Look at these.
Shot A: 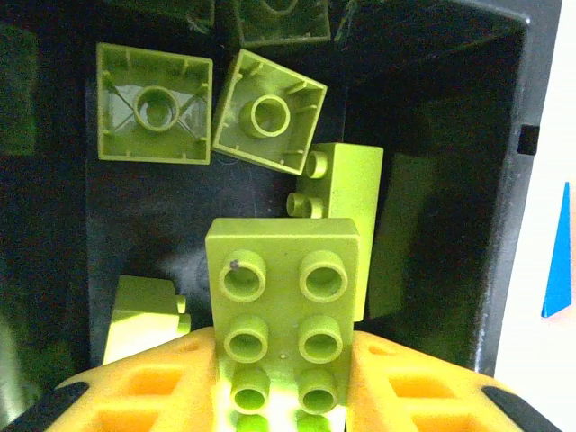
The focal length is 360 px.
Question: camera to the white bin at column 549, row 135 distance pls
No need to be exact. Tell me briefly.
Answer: About 9 centimetres from the camera.

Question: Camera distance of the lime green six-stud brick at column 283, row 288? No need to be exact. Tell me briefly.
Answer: I'd say 7 centimetres.

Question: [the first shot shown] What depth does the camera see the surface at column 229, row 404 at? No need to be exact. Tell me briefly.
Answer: The surface at column 229, row 404 sits about 8 centimetres away.

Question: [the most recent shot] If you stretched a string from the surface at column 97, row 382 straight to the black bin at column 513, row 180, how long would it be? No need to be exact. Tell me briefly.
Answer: approx 10 centimetres

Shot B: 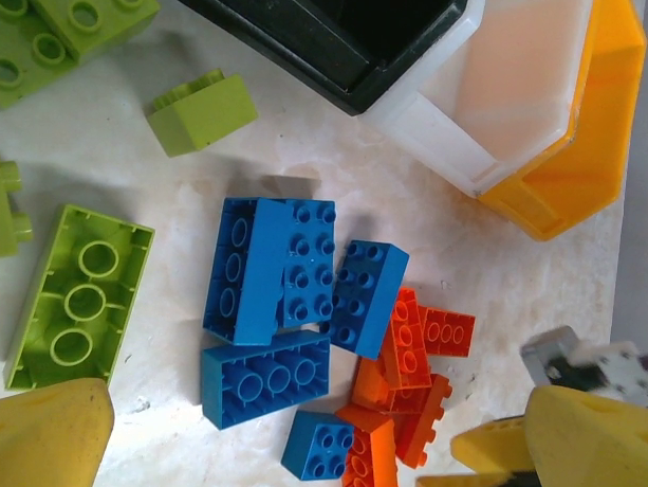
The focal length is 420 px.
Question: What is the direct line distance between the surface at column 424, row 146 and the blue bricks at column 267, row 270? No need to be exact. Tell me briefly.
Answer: approx 12 centimetres

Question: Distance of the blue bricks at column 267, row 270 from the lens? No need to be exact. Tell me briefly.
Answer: 18 centimetres or so.

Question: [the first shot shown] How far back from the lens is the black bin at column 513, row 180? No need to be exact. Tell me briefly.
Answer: The depth is 8 centimetres.

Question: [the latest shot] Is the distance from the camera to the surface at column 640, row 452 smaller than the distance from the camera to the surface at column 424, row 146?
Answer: yes

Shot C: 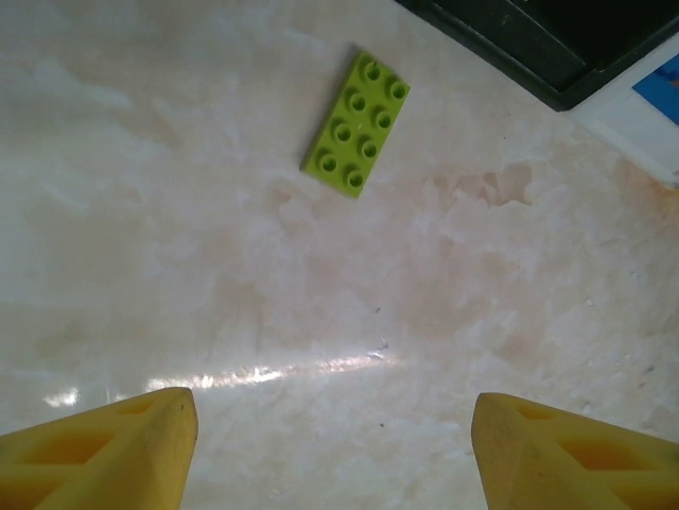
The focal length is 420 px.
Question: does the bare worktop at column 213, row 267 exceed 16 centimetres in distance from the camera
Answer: yes

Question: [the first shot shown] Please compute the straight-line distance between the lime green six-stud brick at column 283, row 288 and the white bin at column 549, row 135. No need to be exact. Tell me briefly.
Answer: They're about 8 centimetres apart.

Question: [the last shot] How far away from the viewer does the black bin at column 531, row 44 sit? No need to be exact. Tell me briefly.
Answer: Roughly 20 centimetres from the viewpoint.

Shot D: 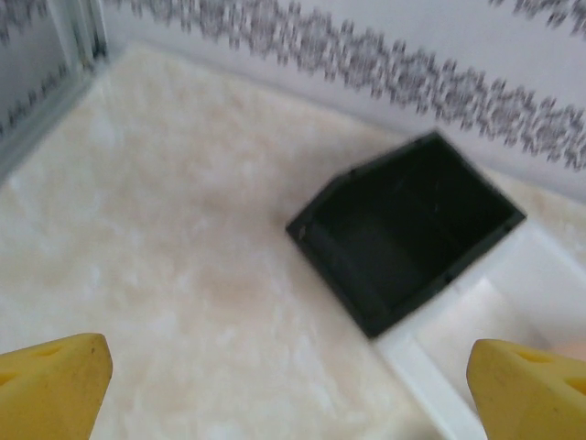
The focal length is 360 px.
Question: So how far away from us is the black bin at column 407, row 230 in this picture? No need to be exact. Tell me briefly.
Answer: 39 centimetres, roughly.

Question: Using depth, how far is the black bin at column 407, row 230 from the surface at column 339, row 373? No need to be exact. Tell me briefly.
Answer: ~17 centimetres

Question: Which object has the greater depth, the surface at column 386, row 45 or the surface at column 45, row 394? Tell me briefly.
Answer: The surface at column 386, row 45 is the farther one.

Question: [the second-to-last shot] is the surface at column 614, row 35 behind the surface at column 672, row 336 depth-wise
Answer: no

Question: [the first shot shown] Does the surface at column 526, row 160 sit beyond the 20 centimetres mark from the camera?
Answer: no

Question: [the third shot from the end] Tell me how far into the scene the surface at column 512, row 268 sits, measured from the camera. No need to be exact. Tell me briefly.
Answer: About 40 centimetres.

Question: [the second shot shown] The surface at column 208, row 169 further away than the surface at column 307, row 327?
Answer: no

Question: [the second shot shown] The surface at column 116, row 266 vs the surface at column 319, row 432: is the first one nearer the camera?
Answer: yes

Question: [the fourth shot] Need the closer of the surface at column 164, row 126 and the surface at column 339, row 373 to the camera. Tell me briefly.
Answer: Should be the surface at column 339, row 373.

